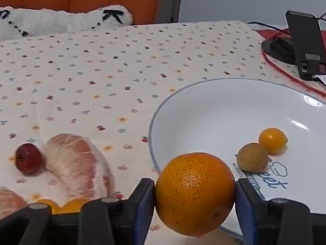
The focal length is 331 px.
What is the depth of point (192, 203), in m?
0.14
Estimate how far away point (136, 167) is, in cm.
27.4
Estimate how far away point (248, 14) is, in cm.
136.4
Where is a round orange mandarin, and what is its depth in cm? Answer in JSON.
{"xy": [196, 194], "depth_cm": 13.7}
